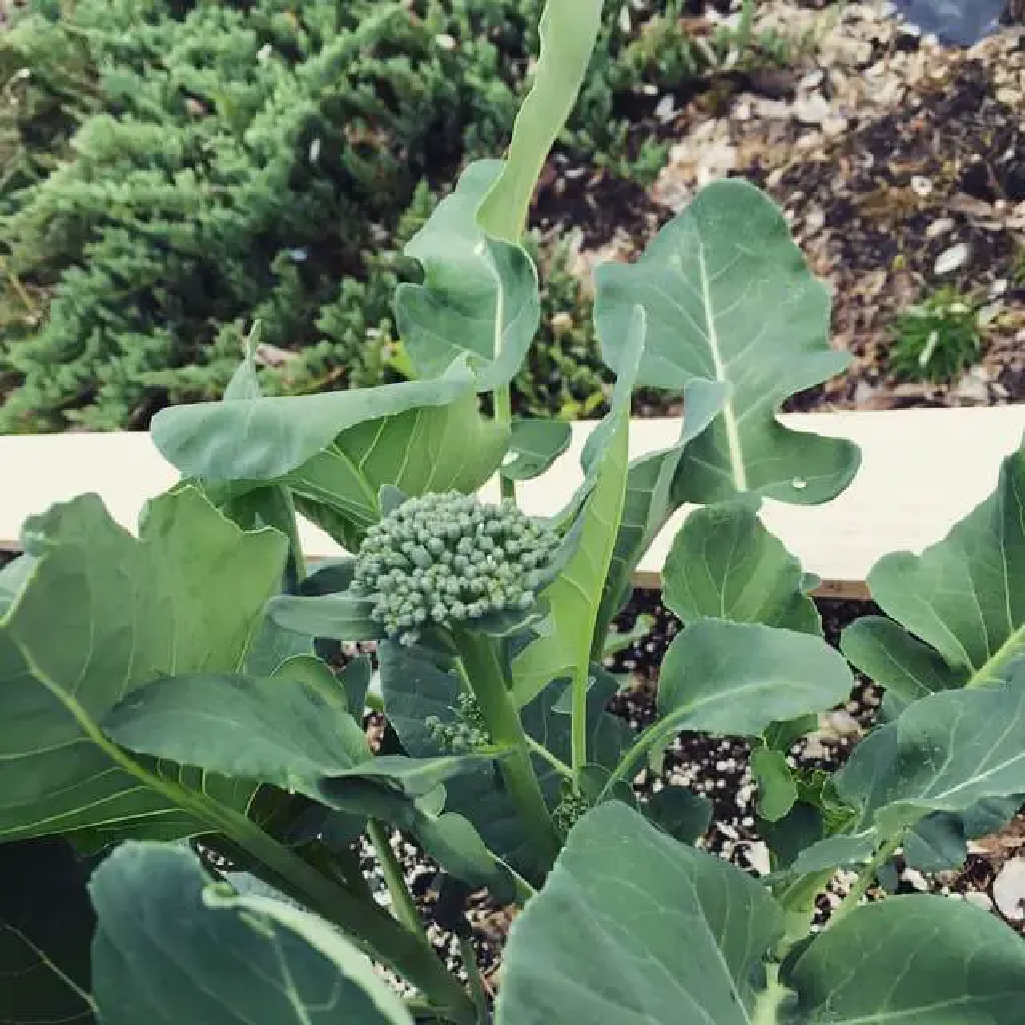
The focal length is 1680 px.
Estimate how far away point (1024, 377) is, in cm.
98.8
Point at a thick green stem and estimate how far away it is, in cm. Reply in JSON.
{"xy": [356, 920], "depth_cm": 53.2}
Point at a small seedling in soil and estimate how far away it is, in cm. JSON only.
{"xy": [936, 338], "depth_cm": 100.8}
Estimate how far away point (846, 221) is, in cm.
109.2
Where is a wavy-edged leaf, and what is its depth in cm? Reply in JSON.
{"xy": [300, 750], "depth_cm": 44.9}
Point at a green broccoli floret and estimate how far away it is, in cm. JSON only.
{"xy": [450, 562], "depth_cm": 45.6}
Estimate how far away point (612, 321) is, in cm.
61.3
